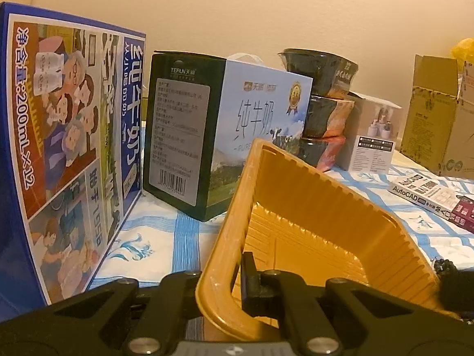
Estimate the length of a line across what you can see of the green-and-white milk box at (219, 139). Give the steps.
Real span: about 19.7 cm
Opposite edges: (204, 221), (234, 60)
Span in the image = sqrt((234 - 204)^2 + (221 - 60)^2) = 164 px
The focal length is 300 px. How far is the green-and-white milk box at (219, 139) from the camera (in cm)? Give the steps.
Distance from the camera = focal length * real span / span in the image = 300 * 19.7 / 164 = 36.0 cm
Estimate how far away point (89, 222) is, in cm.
23.8
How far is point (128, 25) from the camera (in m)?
1.049
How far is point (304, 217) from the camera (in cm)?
34.2
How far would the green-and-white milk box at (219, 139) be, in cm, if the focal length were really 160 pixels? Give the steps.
Distance from the camera = focal length * real span / span in the image = 160 * 19.7 / 164 = 19.2 cm
